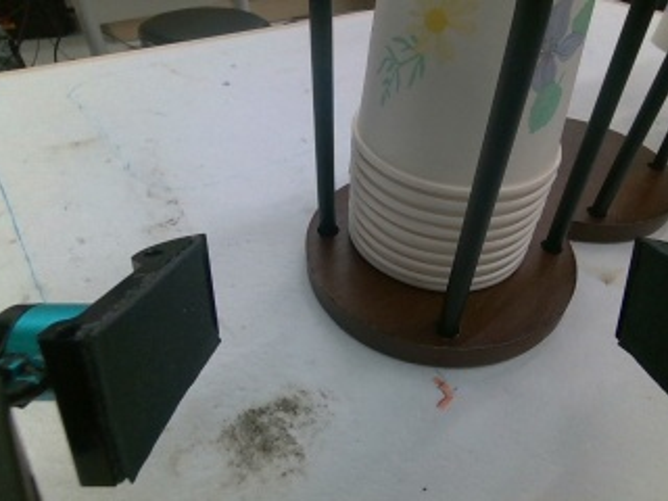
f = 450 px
> How much deeper does the spot at (57, 117) sit in the image than the black rods seen at (322, 115)? Use meters. Roughly is fine.
About 0.14 metres.
> Which is farther out, the spot at (122, 122) or the spot at (424, 107)?
Farther: the spot at (122, 122)
> Between the spot at (537, 120) and the spot at (293, 159), which is nearer the lens?
Looks like the spot at (537, 120).
> Give the depth of the spot at (349, 374) relative to the camera. Use meters. Roughly is fine.
That's 0.15 metres.
